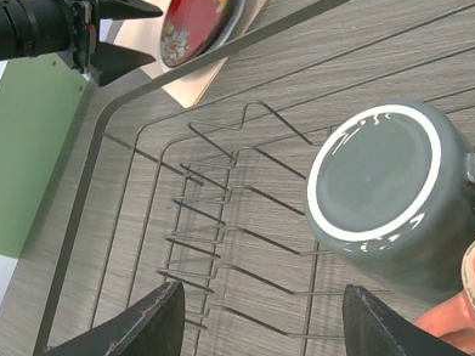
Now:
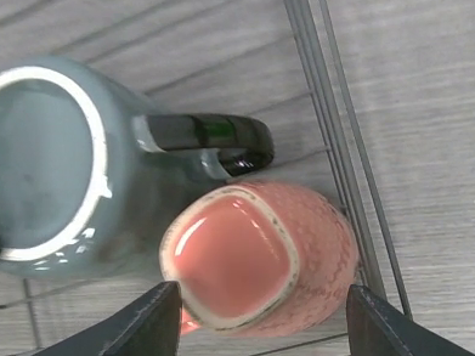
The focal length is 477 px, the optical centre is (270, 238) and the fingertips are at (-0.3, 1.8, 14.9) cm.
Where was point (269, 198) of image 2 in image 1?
out of view
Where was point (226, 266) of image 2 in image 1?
out of view
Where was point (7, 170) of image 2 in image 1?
[356, 172]
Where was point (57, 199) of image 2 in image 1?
[383, 204]
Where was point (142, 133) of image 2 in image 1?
[471, 165]
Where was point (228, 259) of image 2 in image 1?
out of view
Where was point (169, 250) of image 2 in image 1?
[473, 255]
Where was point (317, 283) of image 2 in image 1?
out of view
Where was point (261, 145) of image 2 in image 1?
out of view
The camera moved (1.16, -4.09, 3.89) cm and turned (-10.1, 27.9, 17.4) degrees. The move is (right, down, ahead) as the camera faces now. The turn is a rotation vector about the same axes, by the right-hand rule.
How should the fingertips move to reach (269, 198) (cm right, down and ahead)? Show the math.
Match in image 1: out of view, so can't triangulate
Depth ≈ 15.2 cm
Right of the camera = (x − centre x) × depth ÷ focal length = (269 − 270) × 15.2 ÷ 477 = 0.0 cm
Down from the camera = (y − centre y) × depth ÷ focal length = (198 − 238) × 15.2 ÷ 477 = -1.3 cm
Offset = (right, down, depth) − fingertips = (0.0, -1.3, 15.2) − (-0.3, 1.8, 14.9) = (0.3, -3.1, 0.3) cm
Would closing now pinch that exact spot? no
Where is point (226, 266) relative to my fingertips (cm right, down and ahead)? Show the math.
Match in image 1: out of view, so can't triangulate
Depth ≈ 14.9 cm
Right of the camera = (x − centre x) × depth ÷ focal length = (226 − 270) × 14.9 ÷ 477 = -1.4 cm
Down from the camera = (y − centre y) × depth ÷ focal length = (266 − 238) × 14.9 ÷ 477 = 0.9 cm
Offset = (right, down, depth) − fingertips = (-1.4, 0.9, 14.9) − (-0.3, 1.8, 14.9) = (-1.1, -0.9, 0.0) cm
Would closing now pinch that exact spot? maybe
